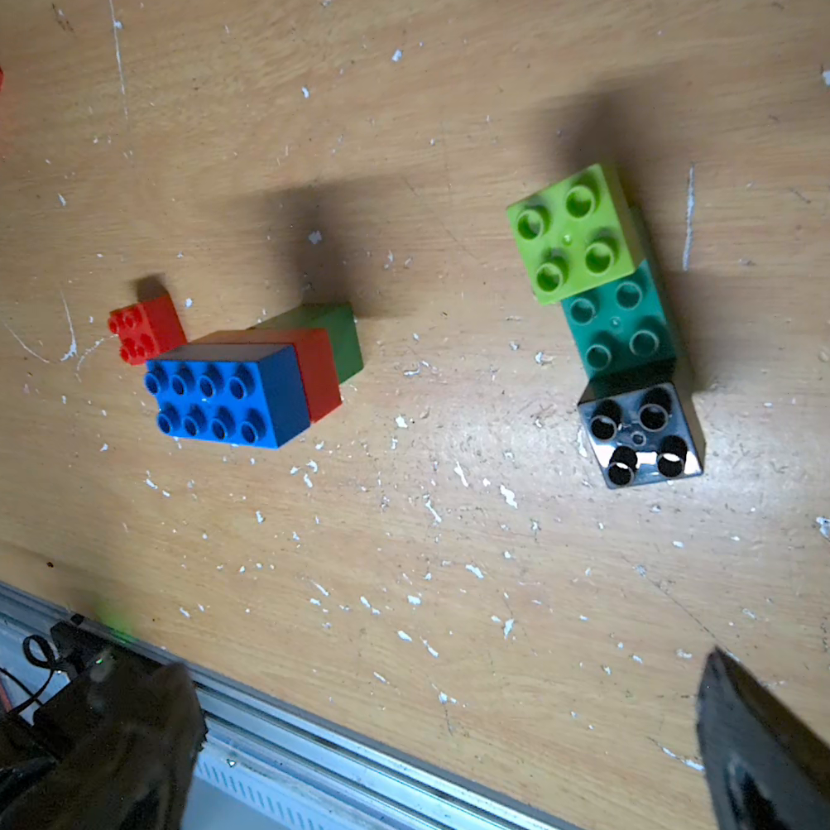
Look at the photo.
<question>pointing at the lime brick near x=575, y=226: required horizontal and vertical move</question>
<answer>right by 4.1 cm, then up by 5.0 cm</answer>
<question>How far away along the pointing direction is the lime brick near x=575, y=226 from the gripper fingertips?</question>
<answer>10.3 cm</answer>
